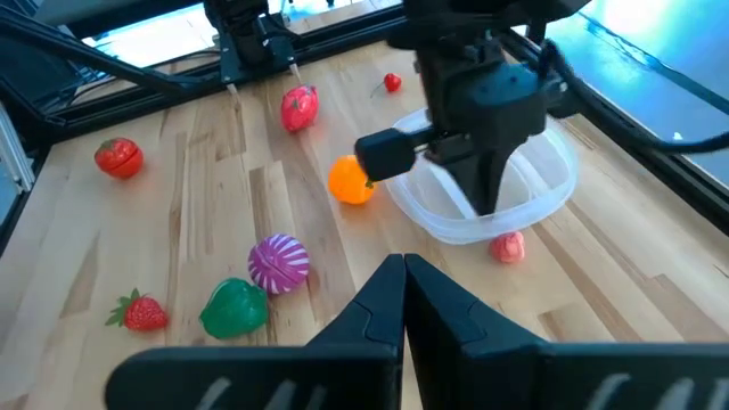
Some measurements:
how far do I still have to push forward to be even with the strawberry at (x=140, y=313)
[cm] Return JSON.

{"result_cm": 18.6}

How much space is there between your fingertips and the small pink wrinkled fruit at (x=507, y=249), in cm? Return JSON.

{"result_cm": 24.3}

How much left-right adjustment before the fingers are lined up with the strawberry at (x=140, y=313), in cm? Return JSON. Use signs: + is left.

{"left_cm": 22.5}

